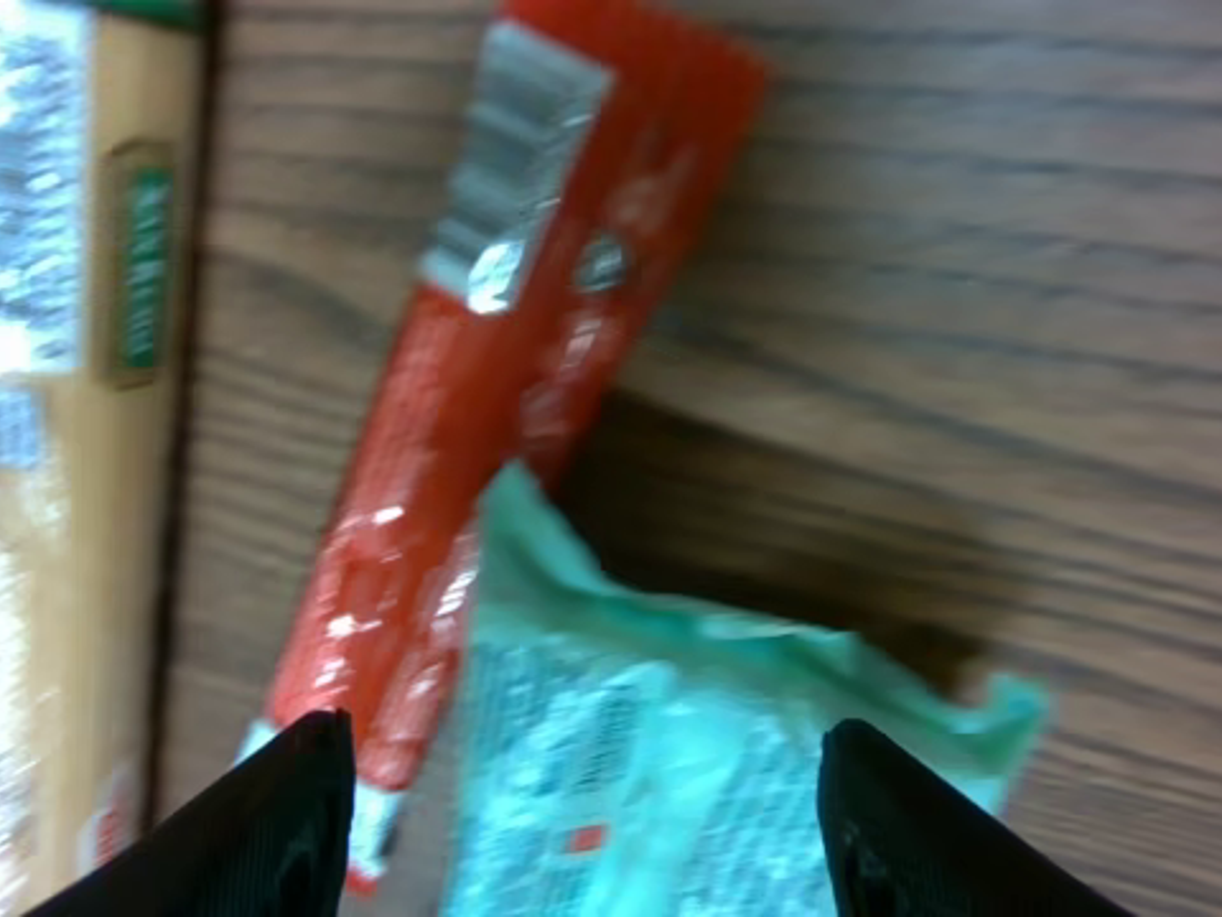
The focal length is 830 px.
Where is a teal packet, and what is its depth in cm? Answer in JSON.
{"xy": [647, 701], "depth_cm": 10.5}
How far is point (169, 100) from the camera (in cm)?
10.6
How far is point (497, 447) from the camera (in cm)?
11.4
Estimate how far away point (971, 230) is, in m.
0.104
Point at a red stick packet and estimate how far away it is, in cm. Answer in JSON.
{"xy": [614, 103], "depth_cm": 9.9}
